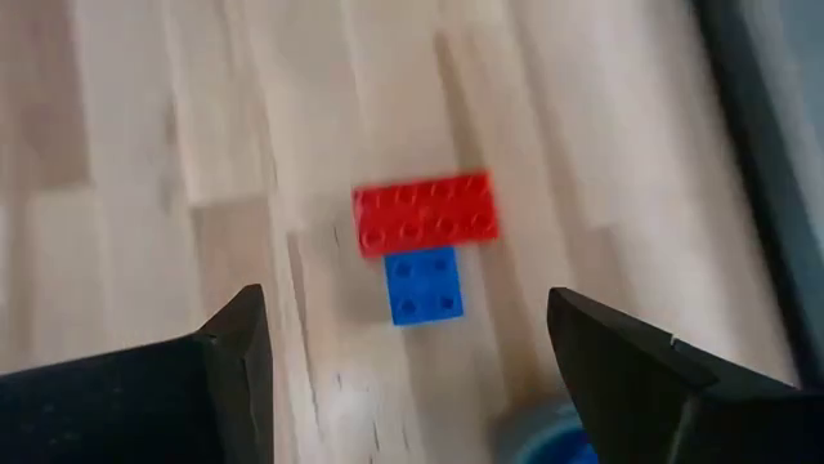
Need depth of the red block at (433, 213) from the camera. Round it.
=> 8 inches, roughly.
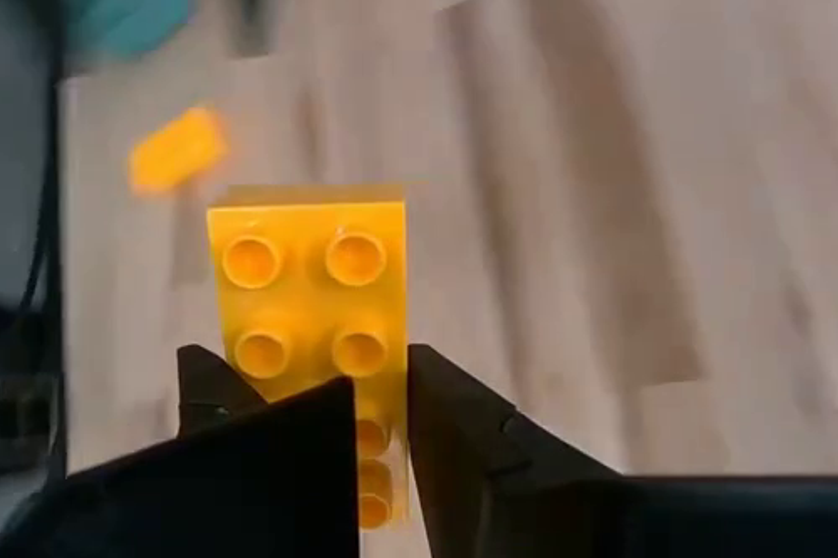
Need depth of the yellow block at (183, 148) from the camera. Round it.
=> 14 inches, roughly.
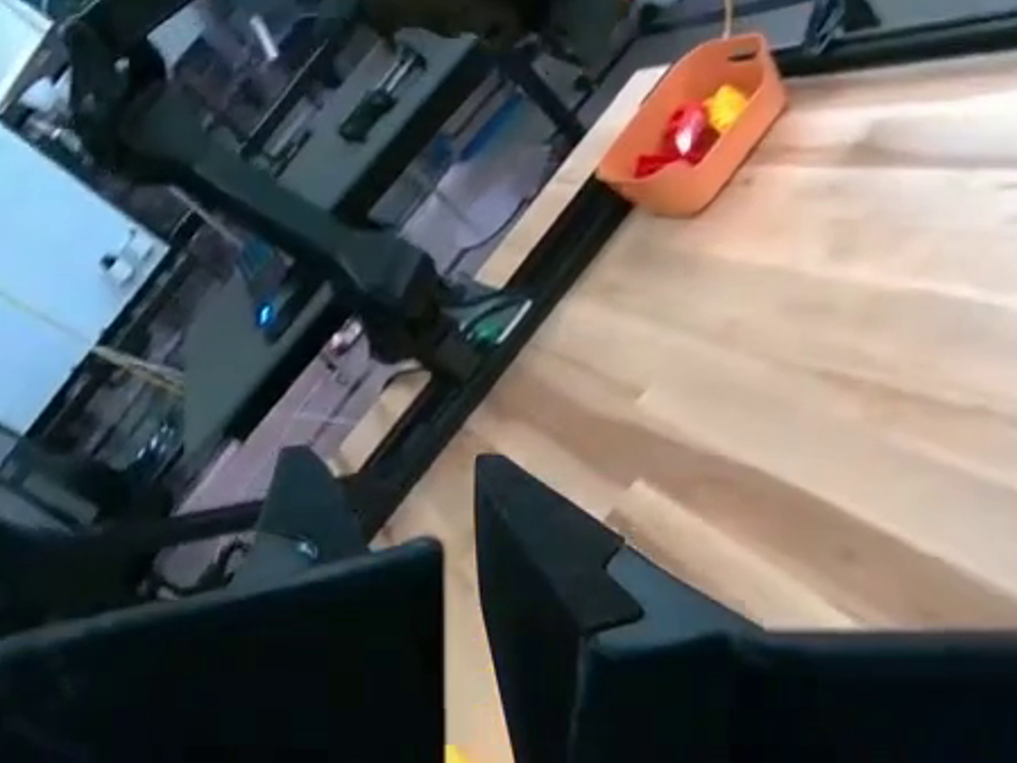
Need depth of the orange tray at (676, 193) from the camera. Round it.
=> 24 inches, roughly.
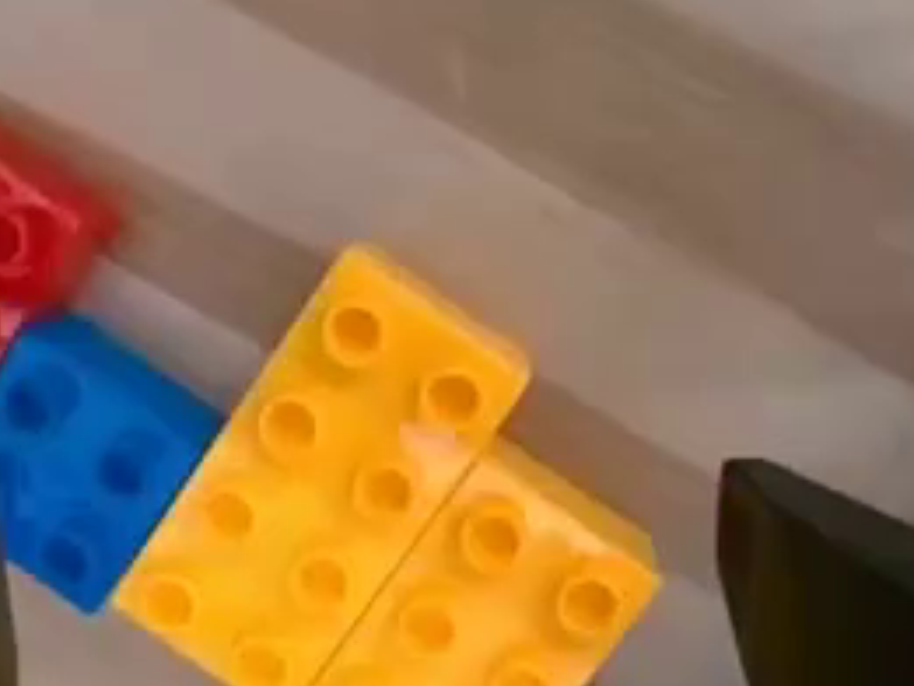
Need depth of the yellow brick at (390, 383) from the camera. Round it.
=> 6 inches, roughly.
